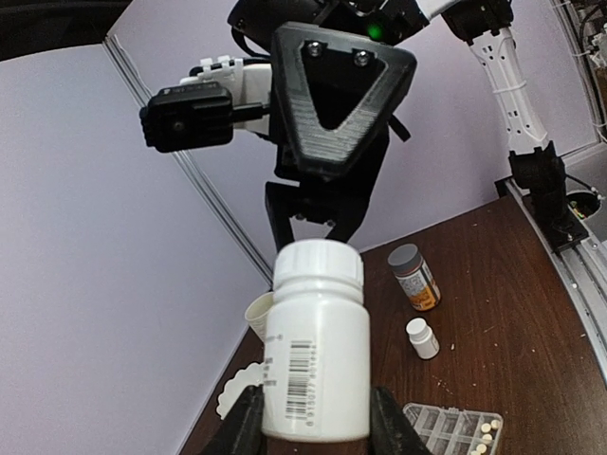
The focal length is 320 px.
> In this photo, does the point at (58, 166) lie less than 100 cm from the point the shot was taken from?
yes
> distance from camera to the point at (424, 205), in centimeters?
76.5 cm
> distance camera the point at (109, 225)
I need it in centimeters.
61.9 cm
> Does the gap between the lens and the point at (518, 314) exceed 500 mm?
no
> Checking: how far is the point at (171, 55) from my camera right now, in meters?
0.726 m
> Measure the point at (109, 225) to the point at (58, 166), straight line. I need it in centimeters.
18.5 cm
